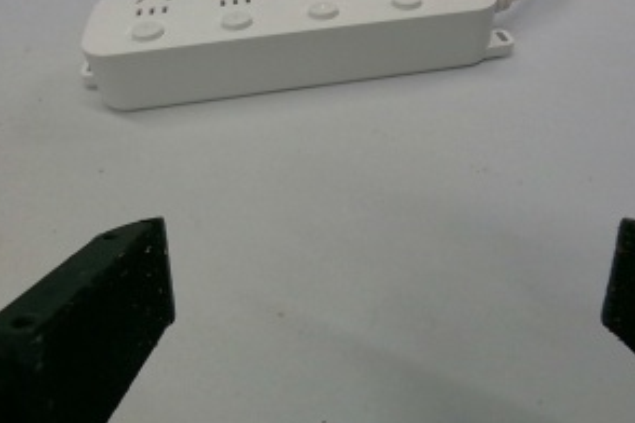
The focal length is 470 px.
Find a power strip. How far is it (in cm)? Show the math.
Position in the image: (253, 35)
Opposite edges: (87, 56), (500, 2)
Size in pixels = √((500 − 87)² + (56 − 2)²) = 417 px
Real size ≈ 19.9 cm
Distance from the camera = focal length × real size / size in pixels = 470 × 19.9 / 417 = 22.4 cm
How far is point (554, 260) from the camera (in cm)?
16.9
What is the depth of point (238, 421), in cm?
13.5
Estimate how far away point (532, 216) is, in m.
0.182
